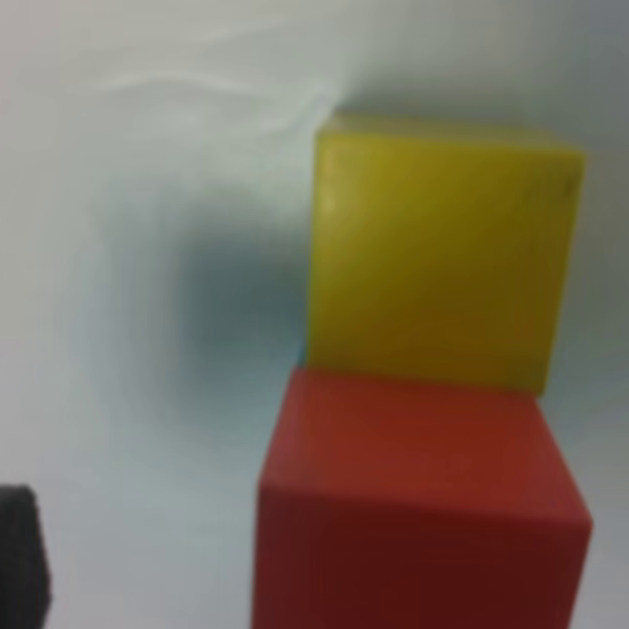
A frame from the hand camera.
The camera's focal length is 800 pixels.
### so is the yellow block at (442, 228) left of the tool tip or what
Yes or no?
No

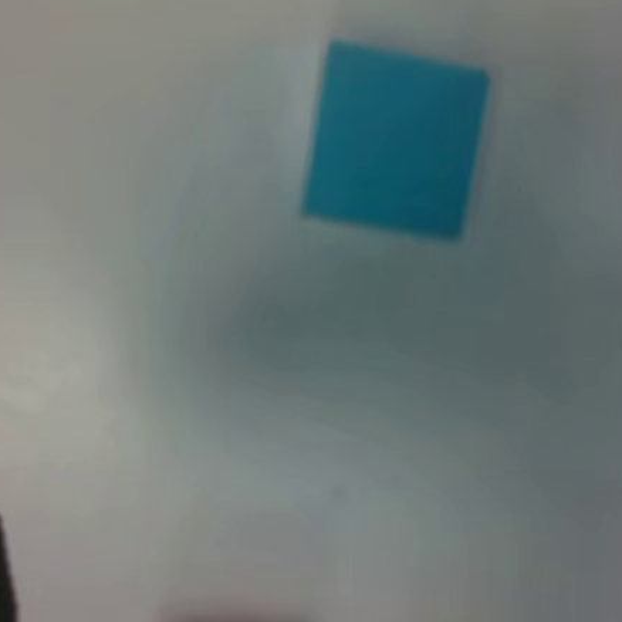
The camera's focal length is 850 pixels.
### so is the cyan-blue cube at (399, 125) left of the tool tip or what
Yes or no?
No

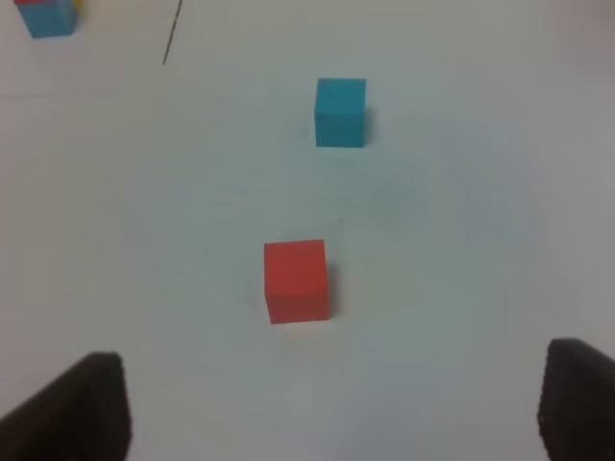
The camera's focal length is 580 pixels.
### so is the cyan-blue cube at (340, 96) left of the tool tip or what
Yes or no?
No

